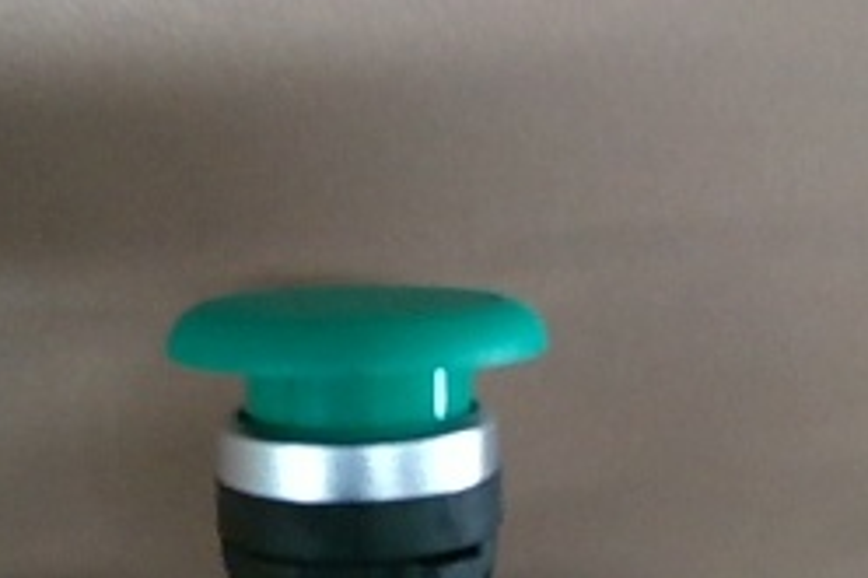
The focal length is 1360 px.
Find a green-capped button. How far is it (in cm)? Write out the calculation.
Position in the image: (348, 366)
Edge pixels: (187, 364), (498, 364)
Apparent span = 498 - 187 = 311 px
True span ≈ 3.1 cm
Distance from the camera = focal length × true span / apparent span = 1360 × 3.1 / 311 = 13.6 cm
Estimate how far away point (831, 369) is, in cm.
20.9
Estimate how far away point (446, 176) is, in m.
0.191
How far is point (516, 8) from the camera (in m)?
0.189
